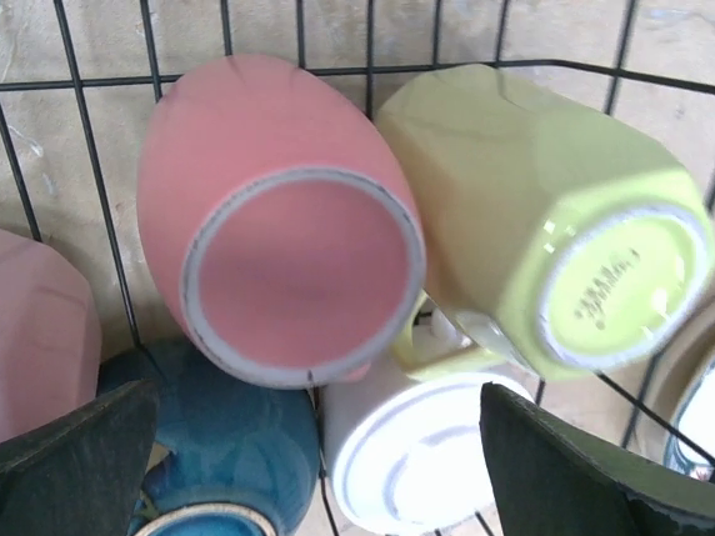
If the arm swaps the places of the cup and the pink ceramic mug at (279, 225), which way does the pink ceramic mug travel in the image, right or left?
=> Right
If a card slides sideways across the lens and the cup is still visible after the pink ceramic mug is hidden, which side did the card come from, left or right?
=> Left
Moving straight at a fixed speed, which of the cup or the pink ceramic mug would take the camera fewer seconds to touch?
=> The pink ceramic mug
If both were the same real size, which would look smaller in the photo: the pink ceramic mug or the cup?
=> The cup
